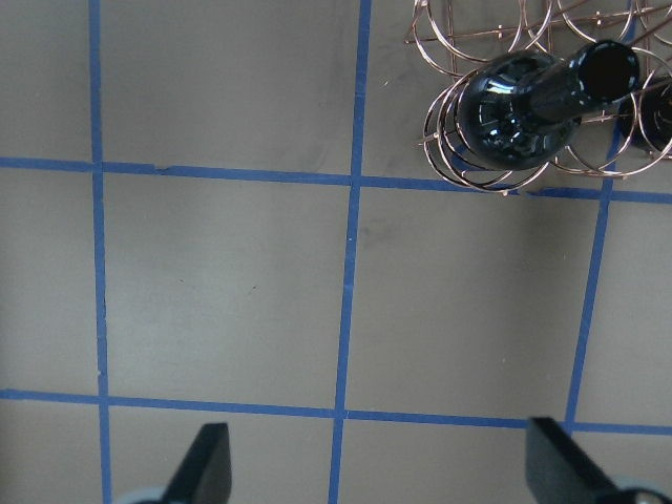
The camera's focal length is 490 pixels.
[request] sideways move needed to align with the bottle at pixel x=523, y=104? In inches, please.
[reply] right 3.5 inches
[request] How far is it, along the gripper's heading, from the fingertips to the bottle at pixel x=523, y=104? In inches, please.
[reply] approx. 4.5 inches
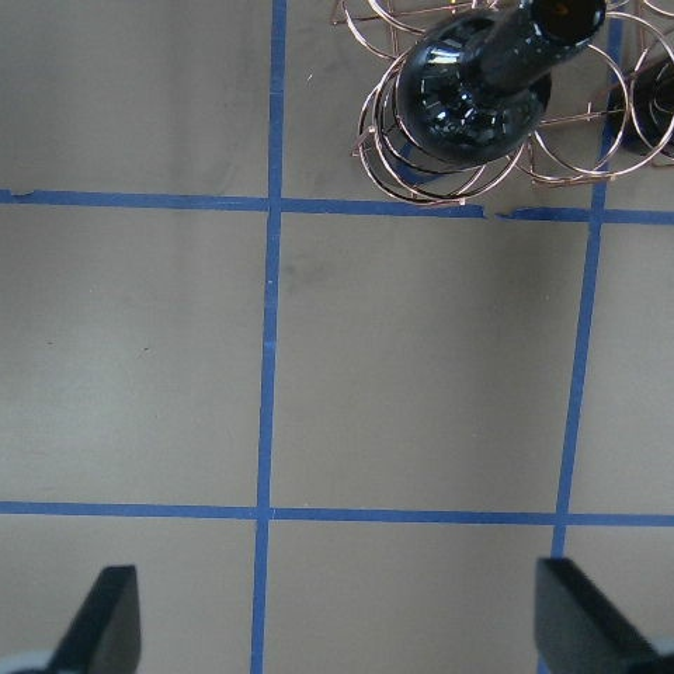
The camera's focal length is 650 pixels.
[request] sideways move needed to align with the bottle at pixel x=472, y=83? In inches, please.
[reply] right 2.7 inches
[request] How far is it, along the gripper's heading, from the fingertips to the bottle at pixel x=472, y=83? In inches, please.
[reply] approx. 5.4 inches
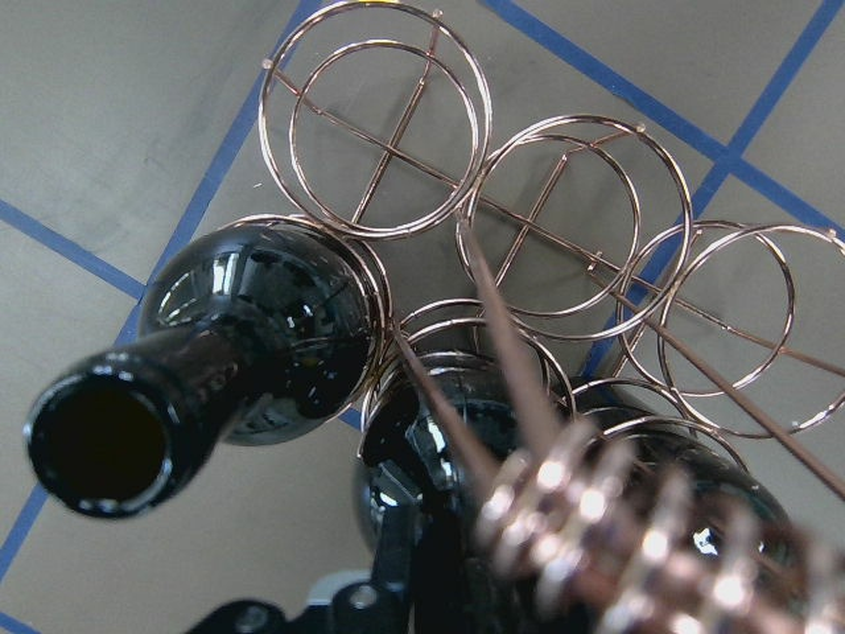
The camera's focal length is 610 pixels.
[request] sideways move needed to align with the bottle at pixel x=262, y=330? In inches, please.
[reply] left 2.3 inches
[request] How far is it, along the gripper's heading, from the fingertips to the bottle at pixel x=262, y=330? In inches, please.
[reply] approx. 0.8 inches
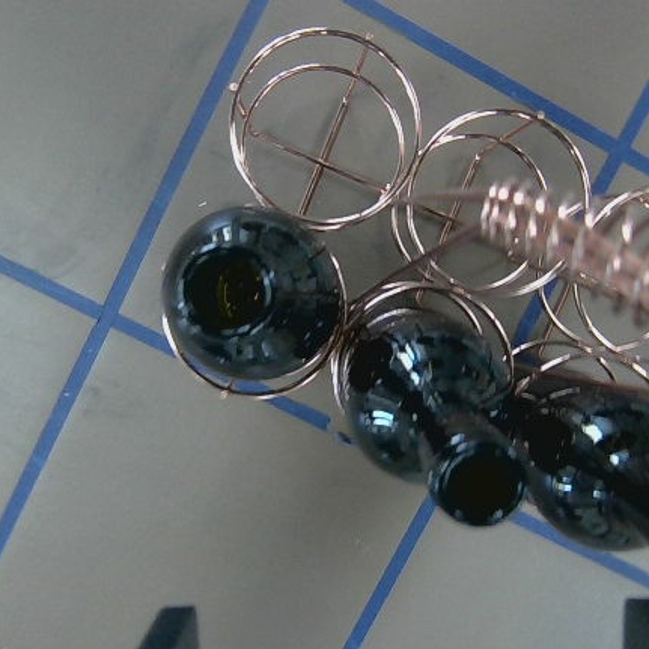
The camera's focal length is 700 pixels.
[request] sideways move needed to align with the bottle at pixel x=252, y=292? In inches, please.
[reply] left 2.0 inches
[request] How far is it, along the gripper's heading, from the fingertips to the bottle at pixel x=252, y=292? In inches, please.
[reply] approx. 4.3 inches
